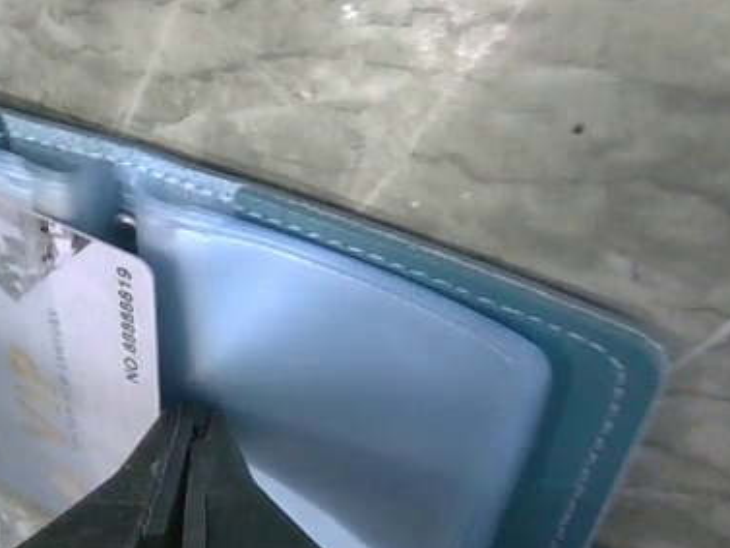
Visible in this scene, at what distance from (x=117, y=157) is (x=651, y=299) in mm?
75

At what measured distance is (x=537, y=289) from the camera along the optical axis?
10.4cm

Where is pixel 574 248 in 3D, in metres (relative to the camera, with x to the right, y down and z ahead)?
(0.023, -0.003, 0.101)

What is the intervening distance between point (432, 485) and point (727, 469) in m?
0.037

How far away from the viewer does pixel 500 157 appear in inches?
3.91

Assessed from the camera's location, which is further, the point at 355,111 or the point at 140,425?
the point at 140,425

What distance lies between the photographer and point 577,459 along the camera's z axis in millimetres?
111

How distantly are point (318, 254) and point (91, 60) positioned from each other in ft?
0.147

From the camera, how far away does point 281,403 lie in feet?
0.422

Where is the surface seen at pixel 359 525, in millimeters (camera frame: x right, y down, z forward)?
(-1, 40, 134)

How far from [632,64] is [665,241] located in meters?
0.020

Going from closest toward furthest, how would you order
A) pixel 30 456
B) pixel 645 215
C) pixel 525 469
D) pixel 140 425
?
pixel 645 215, pixel 525 469, pixel 140 425, pixel 30 456

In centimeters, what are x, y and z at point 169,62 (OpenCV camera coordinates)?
(-2.7, -2.9, 11.3)

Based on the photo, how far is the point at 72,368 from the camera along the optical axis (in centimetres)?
14.4

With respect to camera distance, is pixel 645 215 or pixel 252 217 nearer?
pixel 645 215

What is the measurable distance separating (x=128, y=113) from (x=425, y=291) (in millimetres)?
51

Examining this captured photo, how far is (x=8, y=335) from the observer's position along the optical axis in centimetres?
14.9

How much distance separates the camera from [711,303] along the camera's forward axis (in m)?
0.097

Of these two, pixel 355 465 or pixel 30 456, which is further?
pixel 30 456

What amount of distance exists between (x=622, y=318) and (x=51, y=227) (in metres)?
0.082

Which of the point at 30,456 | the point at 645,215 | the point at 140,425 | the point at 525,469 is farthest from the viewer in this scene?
the point at 30,456

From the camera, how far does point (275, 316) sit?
12.0 cm

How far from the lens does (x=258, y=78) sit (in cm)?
10.9
